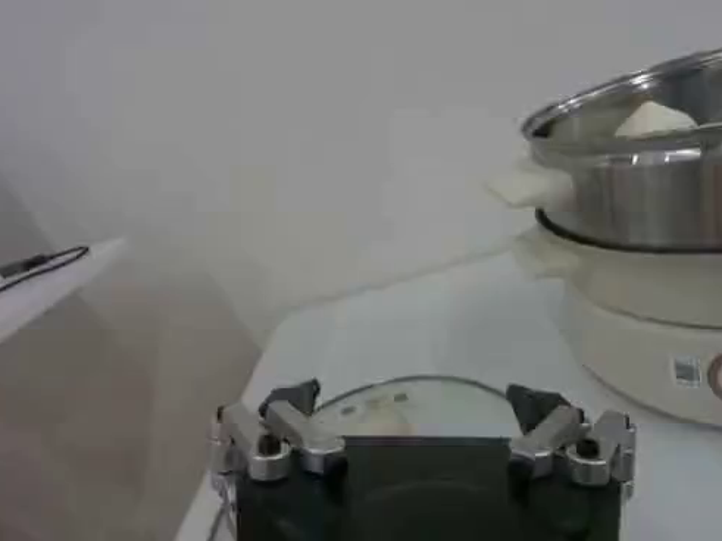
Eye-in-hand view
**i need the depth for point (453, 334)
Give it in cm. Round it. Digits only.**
56

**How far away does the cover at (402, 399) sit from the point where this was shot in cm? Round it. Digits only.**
47

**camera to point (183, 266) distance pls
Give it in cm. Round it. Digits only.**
80

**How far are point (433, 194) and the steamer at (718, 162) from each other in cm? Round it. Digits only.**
47

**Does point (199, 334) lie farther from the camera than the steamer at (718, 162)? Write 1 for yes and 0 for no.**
1

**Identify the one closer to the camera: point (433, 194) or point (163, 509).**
point (433, 194)

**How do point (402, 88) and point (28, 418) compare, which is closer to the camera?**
point (402, 88)

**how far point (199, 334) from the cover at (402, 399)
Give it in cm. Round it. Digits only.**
49

